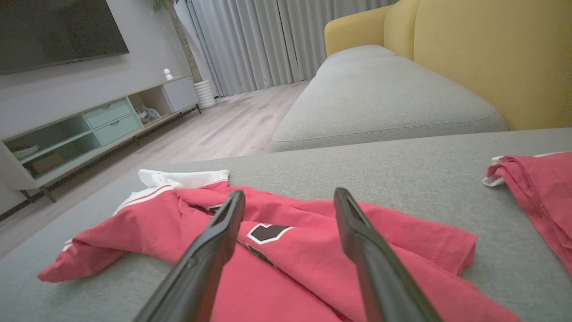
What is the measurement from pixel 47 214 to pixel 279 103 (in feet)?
7.06

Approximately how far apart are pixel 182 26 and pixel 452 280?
3.77m

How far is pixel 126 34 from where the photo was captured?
2.29m

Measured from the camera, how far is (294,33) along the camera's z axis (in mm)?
3150

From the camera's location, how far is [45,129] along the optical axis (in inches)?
64.15

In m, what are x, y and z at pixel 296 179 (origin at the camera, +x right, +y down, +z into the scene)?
(0.014, 0.001, 0.301)

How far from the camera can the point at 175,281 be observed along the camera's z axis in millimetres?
63

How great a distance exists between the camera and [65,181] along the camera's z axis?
1865 mm

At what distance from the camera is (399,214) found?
174 mm

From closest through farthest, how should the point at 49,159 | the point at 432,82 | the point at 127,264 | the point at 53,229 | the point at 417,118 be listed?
the point at 127,264 < the point at 53,229 < the point at 417,118 < the point at 432,82 < the point at 49,159

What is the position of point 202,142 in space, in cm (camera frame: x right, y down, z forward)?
(-70.6, -30.6, 185.7)

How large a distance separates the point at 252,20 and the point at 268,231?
150.78 inches

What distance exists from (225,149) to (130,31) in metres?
2.03

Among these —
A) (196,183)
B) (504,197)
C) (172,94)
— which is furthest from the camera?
(172,94)

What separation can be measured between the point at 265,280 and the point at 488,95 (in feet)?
2.35

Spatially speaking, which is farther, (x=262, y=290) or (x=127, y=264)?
(x=127, y=264)

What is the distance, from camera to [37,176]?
159.3 cm

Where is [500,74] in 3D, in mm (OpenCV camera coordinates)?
(502, -247, 495)

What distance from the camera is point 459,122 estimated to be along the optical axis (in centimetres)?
45.9

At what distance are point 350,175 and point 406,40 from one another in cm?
146.7

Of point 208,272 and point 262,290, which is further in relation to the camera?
point 262,290

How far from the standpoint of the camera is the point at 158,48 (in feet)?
8.79
